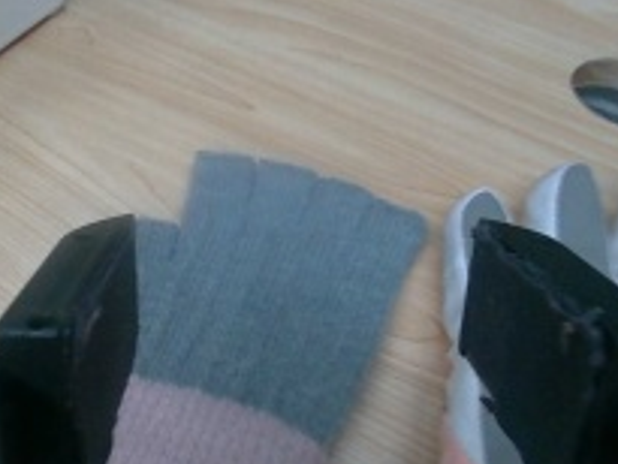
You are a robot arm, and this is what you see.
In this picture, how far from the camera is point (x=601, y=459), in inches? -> Approximately 3.0 inches.
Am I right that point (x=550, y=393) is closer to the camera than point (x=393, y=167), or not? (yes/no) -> Yes.
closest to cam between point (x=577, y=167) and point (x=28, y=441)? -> Point (x=28, y=441).
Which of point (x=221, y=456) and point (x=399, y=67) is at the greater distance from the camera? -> Point (x=399, y=67).
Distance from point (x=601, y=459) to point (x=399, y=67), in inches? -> Approximately 10.5 inches.
